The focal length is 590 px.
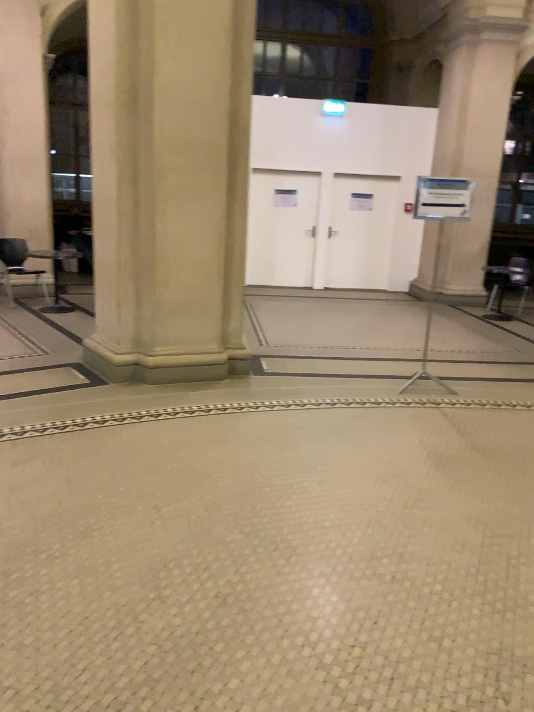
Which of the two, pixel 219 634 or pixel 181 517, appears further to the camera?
pixel 181 517

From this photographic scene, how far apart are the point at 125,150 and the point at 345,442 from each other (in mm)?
2756

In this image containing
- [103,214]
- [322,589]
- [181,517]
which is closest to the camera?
[322,589]

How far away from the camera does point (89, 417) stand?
3977mm

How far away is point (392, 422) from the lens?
166 inches

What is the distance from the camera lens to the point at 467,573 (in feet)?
8.24

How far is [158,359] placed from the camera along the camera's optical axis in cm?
485

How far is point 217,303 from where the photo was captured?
4918mm

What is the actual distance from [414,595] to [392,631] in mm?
252

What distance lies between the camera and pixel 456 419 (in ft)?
14.3

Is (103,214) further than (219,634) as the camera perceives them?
Yes

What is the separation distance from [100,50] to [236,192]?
1.43 meters

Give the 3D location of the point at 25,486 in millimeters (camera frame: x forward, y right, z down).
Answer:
(3021, -1239, 712)

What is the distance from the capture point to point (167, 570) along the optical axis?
241 cm

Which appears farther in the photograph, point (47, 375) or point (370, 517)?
point (47, 375)

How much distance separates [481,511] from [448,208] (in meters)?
2.64

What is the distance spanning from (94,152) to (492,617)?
13.3 ft

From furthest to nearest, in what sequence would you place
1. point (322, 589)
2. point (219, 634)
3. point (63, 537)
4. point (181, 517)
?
1. point (181, 517)
2. point (63, 537)
3. point (322, 589)
4. point (219, 634)

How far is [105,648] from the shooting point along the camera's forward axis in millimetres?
1987

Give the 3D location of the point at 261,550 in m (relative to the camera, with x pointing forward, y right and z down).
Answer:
(2.59, -0.02, 0.89)

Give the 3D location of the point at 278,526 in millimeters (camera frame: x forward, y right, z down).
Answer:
(2795, 58, 844)

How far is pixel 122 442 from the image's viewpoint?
3.63 m

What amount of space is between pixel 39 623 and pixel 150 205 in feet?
10.7
